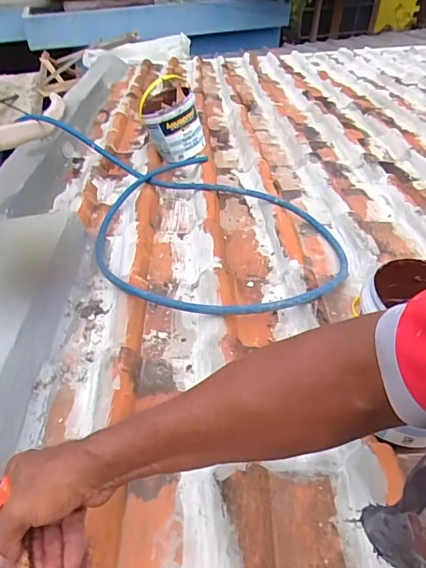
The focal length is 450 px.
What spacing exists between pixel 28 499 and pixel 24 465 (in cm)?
4.3

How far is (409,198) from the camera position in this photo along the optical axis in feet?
4.09

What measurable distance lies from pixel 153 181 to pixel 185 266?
0.47 meters

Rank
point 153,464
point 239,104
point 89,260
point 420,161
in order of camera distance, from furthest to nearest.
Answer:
point 239,104 > point 420,161 > point 89,260 > point 153,464

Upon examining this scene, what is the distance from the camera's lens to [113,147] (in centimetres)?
178.1

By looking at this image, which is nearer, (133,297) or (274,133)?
(133,297)

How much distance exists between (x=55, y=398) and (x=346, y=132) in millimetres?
1533

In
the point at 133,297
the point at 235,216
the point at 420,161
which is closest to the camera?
the point at 133,297

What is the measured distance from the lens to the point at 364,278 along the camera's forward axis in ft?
3.23

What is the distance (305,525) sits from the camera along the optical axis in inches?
21.82

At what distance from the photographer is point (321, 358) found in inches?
13.87

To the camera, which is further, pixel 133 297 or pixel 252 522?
pixel 133 297

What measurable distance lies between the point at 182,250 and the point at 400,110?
56.86 inches

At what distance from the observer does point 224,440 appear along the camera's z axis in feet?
1.25

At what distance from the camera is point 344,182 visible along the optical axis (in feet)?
4.75

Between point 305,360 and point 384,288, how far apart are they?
0.37m

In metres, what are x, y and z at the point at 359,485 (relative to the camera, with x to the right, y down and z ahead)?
(0.187, 0.256, 0.578)

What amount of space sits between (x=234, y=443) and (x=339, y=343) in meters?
0.12

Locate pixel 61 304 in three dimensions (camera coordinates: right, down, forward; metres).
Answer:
(-0.307, 0.041, 0.922)

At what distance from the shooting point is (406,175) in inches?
57.91

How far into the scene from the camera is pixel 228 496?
554mm

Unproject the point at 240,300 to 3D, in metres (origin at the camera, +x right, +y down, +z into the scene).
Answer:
(0.055, 0.033, 0.916)

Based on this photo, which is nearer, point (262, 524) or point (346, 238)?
point (262, 524)
